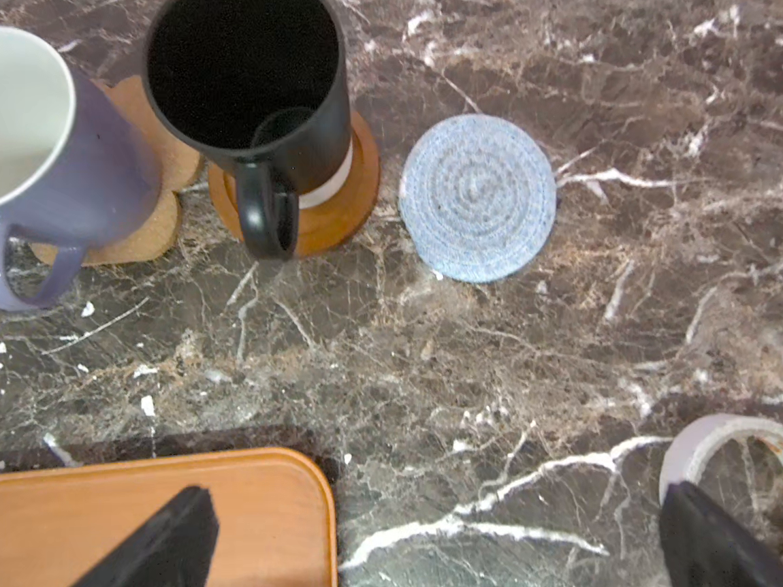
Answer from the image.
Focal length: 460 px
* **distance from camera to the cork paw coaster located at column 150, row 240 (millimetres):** 287
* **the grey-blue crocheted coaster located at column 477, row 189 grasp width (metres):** 0.104
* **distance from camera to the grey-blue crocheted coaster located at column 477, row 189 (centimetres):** 30.4
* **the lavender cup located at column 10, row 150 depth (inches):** 10.5
